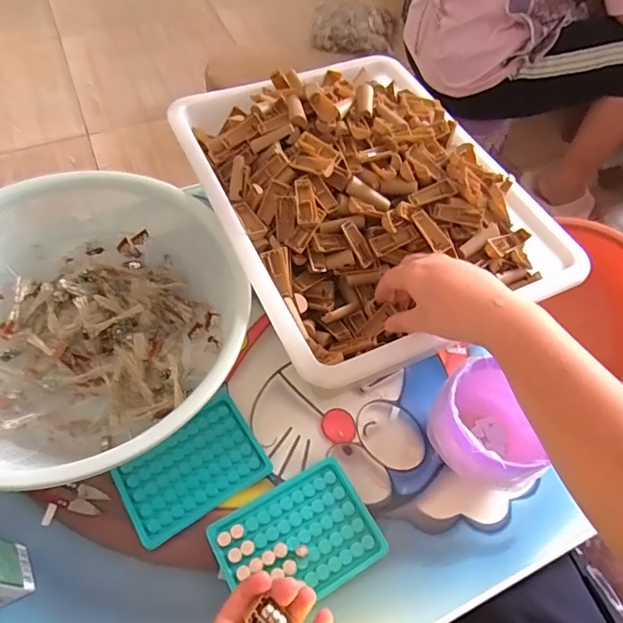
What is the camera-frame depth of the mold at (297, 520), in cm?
42.0
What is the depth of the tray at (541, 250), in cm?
55.0
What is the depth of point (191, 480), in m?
0.46
